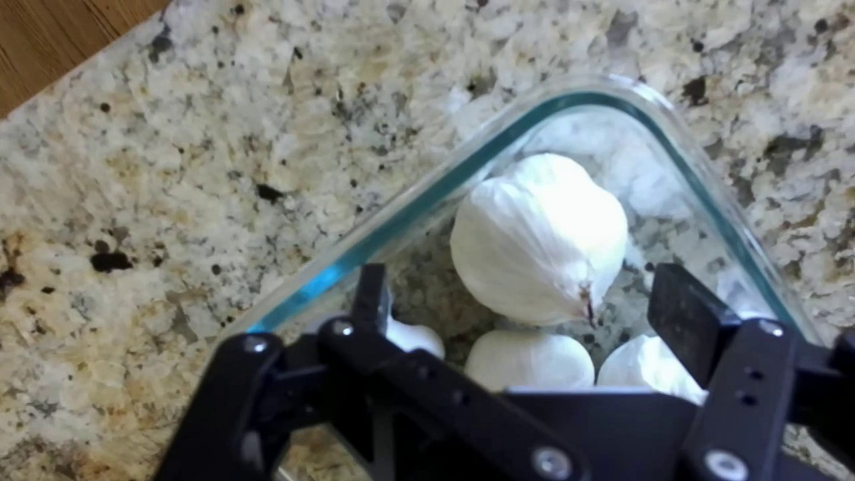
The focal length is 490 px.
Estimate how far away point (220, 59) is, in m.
0.187
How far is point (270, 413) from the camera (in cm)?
9.7
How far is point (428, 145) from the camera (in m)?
0.191
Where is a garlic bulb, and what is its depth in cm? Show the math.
Location: (538, 232)
Endpoints: (466, 198), (613, 280)
Size in pixels = √((613 − 466)² + (280 − 198)²) = 168 px
Real size ≈ 5.6 cm
Depth = focal length × real size ÷ size in pixels = 490 × 5.6 ÷ 168 = 16.3 cm
